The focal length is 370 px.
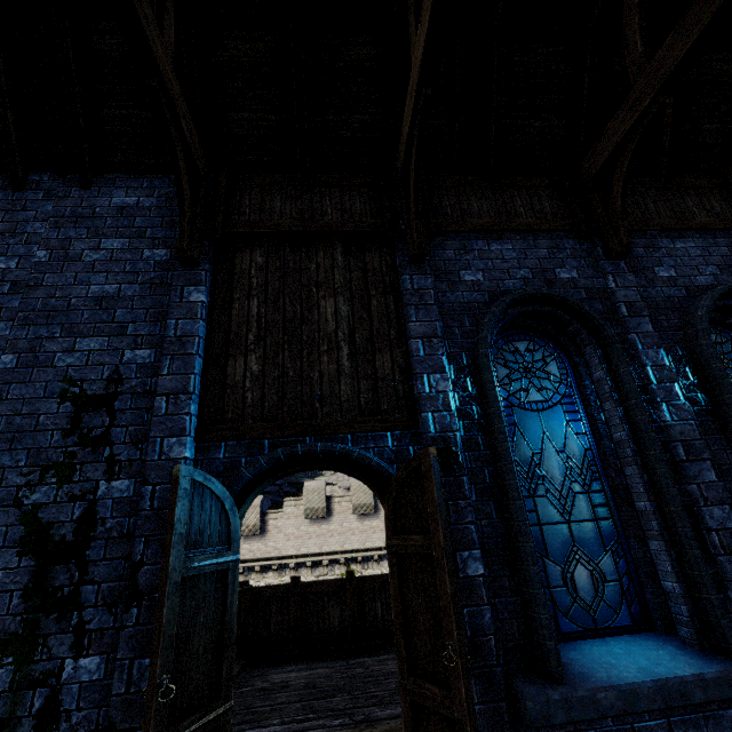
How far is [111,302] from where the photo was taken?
4594 millimetres

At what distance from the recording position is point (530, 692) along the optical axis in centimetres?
312

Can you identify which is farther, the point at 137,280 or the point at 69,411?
the point at 137,280

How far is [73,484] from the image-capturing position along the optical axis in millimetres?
3760

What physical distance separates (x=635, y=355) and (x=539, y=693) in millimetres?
3999

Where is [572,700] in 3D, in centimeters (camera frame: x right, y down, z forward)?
(173, 280, 306)

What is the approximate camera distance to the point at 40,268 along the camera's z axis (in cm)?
471

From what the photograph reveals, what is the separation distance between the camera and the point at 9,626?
3275 millimetres

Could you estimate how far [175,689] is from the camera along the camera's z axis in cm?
288

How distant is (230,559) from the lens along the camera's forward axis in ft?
11.7

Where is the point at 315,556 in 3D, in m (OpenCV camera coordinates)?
(-3.08, 11.51, 22.12)

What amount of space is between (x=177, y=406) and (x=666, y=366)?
6059 mm

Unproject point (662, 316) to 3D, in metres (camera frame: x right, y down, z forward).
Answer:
(4.18, -0.70, 5.16)

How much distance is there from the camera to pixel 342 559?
22.2m

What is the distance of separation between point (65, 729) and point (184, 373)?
10.5 ft

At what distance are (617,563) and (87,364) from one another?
6558 mm

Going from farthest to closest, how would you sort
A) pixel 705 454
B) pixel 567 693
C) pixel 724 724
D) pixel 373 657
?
pixel 373 657 → pixel 705 454 → pixel 724 724 → pixel 567 693

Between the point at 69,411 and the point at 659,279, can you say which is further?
the point at 659,279

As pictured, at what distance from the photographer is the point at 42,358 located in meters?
4.25

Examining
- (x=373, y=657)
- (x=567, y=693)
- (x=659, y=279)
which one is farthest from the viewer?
(x=373, y=657)

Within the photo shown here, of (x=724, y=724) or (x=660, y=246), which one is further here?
(x=660, y=246)

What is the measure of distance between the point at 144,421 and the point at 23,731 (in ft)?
8.66

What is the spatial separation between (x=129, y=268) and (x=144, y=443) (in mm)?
2387
